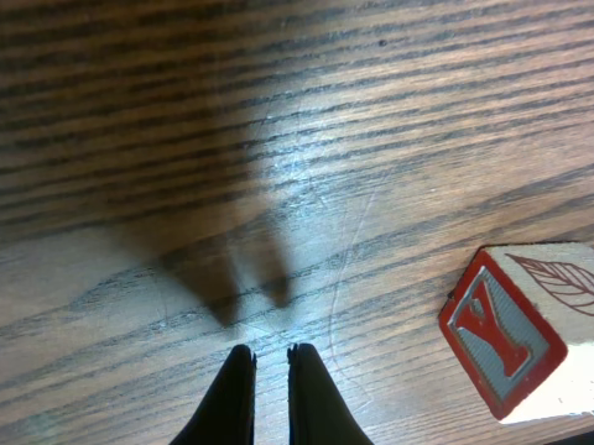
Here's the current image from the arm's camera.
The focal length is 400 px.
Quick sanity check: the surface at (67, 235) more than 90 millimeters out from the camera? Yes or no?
No.
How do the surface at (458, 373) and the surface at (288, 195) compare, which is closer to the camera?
The surface at (288, 195).
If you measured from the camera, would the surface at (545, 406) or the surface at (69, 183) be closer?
The surface at (69, 183).
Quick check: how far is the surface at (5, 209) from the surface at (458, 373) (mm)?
143 millimeters.
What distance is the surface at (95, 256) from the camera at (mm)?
74 millimeters.
